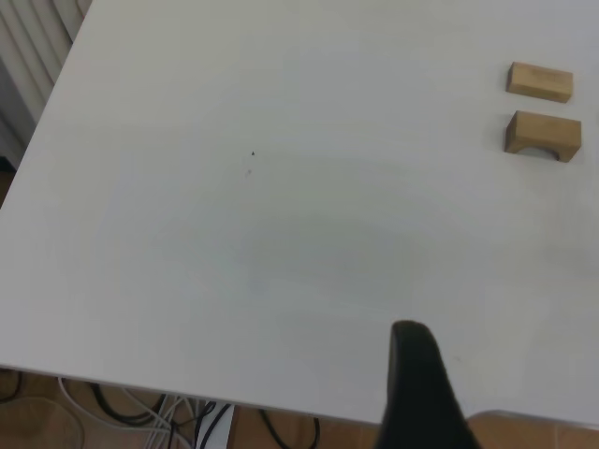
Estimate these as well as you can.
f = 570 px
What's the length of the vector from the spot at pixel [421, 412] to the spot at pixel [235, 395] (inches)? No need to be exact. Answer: 15 in
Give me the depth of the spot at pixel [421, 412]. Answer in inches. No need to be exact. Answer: 4 in
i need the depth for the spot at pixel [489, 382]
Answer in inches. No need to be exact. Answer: 18 in
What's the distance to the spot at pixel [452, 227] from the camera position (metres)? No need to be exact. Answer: 0.53 m
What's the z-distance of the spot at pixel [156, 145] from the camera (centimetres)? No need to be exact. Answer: 56 cm
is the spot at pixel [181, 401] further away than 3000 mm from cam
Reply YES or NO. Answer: NO
